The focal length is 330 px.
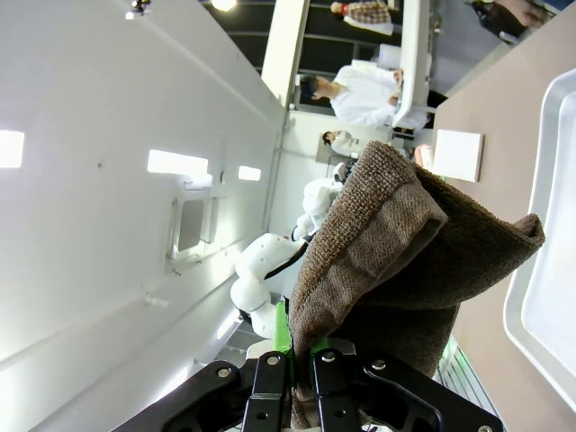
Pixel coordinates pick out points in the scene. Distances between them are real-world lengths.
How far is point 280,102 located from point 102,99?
380.1 cm

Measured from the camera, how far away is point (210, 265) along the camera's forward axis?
3.764 meters

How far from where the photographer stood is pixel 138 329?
2514 millimetres

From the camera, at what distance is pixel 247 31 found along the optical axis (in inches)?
201.75

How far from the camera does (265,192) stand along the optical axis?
5.301 metres

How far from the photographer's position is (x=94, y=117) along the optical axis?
1.722m

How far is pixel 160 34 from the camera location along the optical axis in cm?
208.6

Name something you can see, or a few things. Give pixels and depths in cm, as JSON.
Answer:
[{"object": "thick brown towel", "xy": [387, 244], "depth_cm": 9.5}]

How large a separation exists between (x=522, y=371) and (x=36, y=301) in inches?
83.29

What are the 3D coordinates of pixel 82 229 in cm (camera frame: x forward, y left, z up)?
(181.1, 130.1, -4.8)

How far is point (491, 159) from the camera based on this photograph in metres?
0.570

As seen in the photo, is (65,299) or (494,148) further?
(65,299)

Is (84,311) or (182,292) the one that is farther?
(182,292)

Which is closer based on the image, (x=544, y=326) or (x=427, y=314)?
(x=427, y=314)

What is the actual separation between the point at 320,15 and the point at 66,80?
16.838 feet

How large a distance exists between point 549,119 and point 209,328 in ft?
13.702

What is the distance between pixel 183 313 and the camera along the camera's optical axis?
3.266 m

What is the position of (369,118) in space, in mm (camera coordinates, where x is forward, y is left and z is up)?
(2256, -593, 753)
